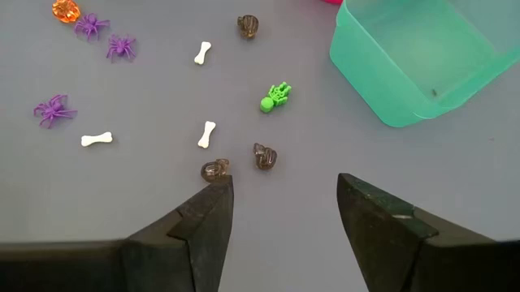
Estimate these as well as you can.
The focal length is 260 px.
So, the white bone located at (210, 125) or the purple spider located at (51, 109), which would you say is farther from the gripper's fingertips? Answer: The purple spider
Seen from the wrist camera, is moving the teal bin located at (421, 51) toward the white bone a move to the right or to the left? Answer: Left
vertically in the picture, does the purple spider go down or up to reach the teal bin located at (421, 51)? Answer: Up
